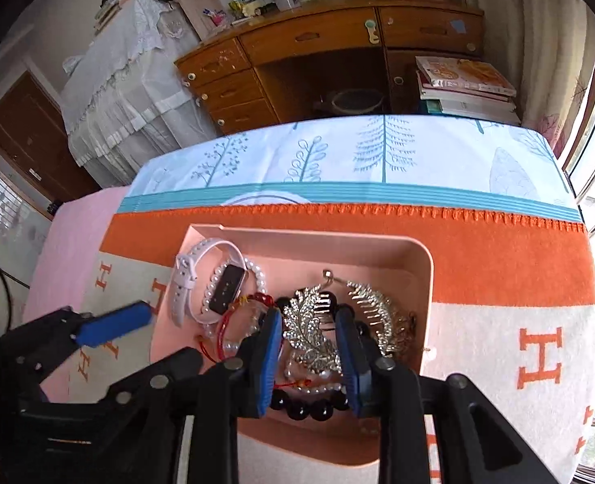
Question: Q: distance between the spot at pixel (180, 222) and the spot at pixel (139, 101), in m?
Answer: About 1.106 metres

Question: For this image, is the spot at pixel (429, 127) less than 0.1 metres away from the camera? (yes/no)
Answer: No

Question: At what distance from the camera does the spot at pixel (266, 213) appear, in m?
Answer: About 0.232 metres

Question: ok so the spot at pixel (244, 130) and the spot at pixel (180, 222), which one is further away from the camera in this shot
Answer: The spot at pixel (244, 130)

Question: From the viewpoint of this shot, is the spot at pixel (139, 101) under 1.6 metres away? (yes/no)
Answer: Yes

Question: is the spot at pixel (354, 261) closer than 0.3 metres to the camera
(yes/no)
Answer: Yes

